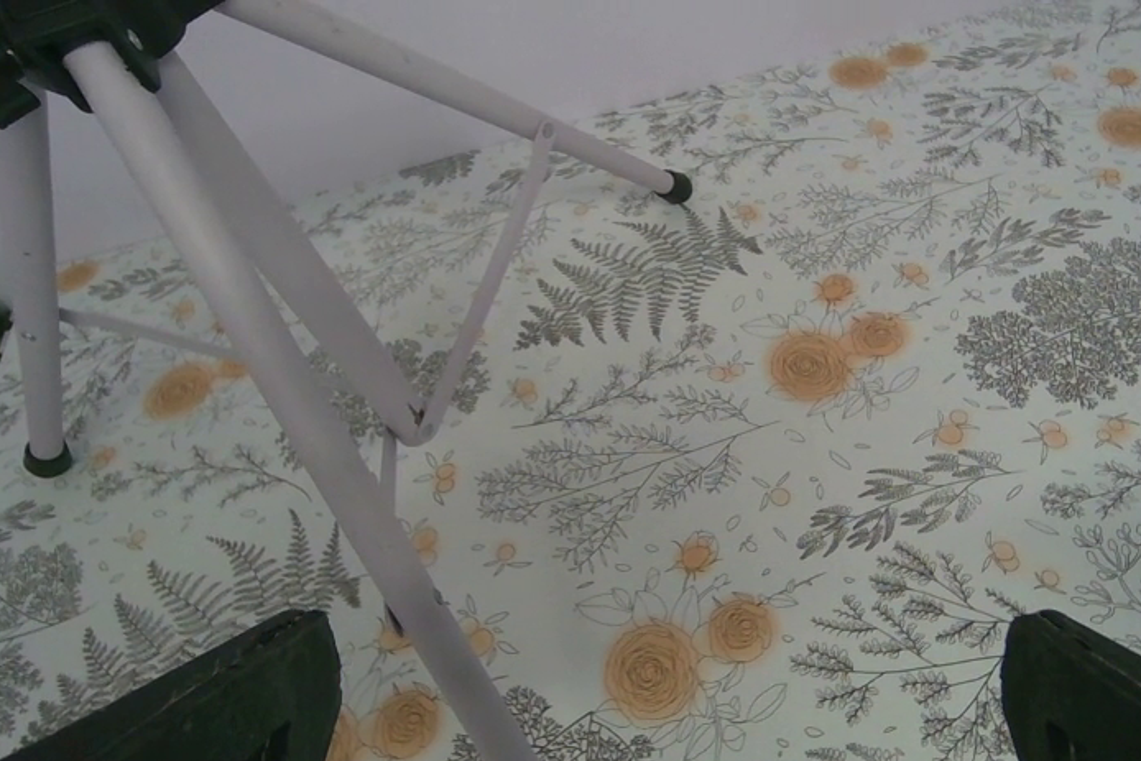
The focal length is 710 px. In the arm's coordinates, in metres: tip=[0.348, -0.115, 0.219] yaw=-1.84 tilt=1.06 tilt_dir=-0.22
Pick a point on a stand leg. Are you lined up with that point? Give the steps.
Stand leg: at (135, 122)
Spot straight below the gripper: below the image
Error right in the image: about -0.117 m
Error up in the image: about 0.113 m
Image right, in the arm's axes = (cos(yaw), sin(yaw)) = (cos(-1.84), sin(-1.84)) = (-0.266, -0.964)
Image up, in the arm's axes = (-sin(yaw), cos(yaw)) = (0.964, -0.266)
Move = error right * image right + error up * image up = -0.117 * (-0.266, -0.964) + 0.113 * (0.964, -0.266) = (0.140, 0.083) m
Goal = tip + move = (0.348, -0.115) + (0.140, 0.083) = (0.488, -0.032) m
Length of the move = sqrt(0.140^2 + 0.083^2) = 0.163 m
Lined up (within 0.02 m)? 0.163 >= 0.02, so no
